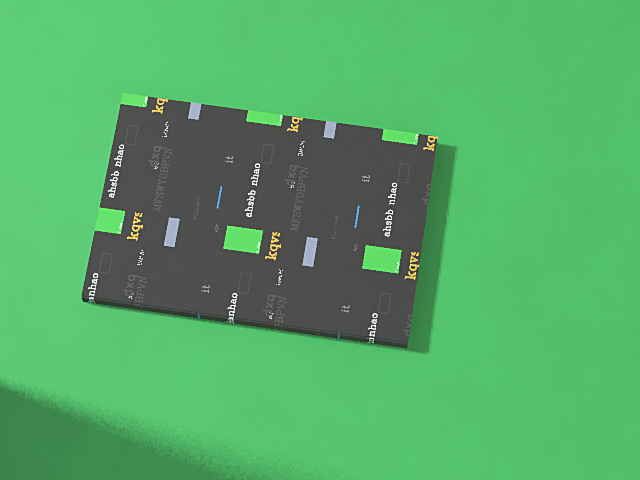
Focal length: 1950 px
Find the distance between the book at [262, 220] and the surface at [594, 70]. (Unit: centimeters)
Answer:
23.2
Please report the distance between the lens and the book at [262, 220]. (Unit: centimeters)
Answer:
118.2
distance camera the surface at [323, 331]
(Unit: centimeters)
Answer:
115.8
depth from camera for the surface at [298, 224]
(Unit: centimeters)
Answer:
118.1
